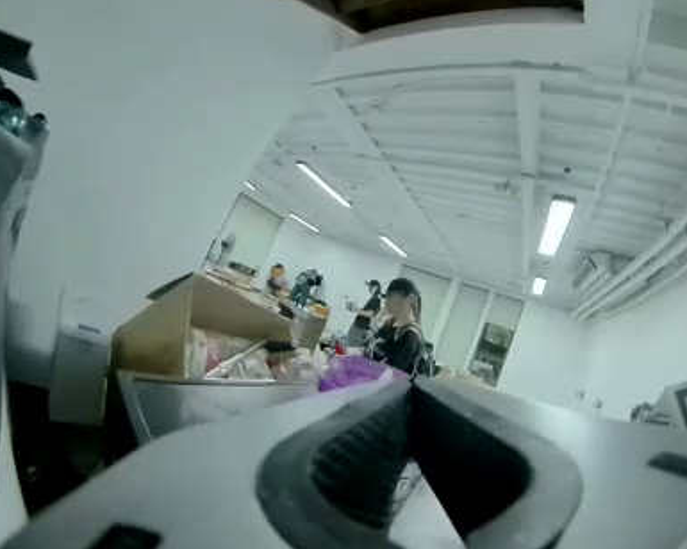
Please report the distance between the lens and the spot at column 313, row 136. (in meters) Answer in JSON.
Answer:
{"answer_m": 3.03}
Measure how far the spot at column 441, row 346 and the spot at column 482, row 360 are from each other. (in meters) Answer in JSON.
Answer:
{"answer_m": 0.74}
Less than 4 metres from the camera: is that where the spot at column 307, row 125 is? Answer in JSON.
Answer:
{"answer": true}
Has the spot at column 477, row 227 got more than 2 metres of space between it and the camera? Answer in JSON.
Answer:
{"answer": true}
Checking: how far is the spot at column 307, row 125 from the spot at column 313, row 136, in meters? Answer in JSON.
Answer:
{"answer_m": 0.20}
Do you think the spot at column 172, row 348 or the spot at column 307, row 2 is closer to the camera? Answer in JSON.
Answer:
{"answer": "spot at column 172, row 348"}
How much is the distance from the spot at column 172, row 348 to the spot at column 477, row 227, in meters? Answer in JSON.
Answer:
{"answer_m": 3.54}
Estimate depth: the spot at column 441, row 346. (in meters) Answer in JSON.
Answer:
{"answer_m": 4.39}
